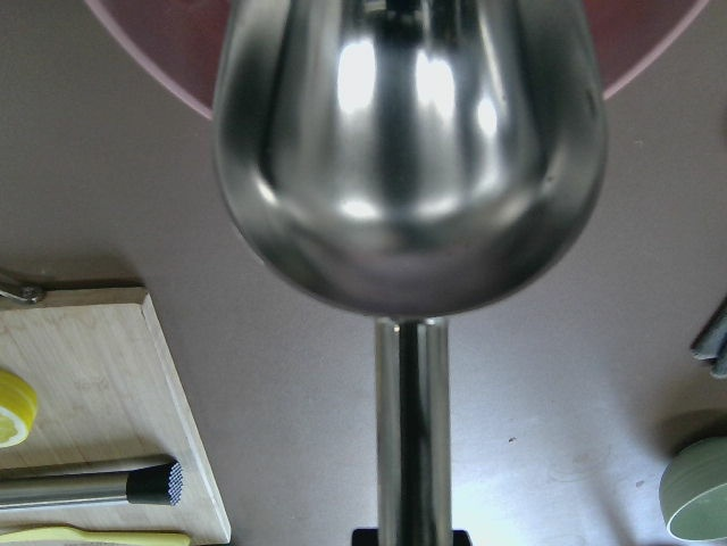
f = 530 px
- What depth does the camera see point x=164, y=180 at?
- Somewhere near 28.4 cm.
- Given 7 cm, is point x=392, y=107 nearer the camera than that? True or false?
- false
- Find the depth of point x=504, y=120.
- Close to 11.1 cm.
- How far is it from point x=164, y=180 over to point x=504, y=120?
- 22.2 cm
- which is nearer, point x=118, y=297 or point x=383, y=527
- Point x=383, y=527 is the nearer one.
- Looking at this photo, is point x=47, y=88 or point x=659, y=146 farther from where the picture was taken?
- Point x=659, y=146, by depth.
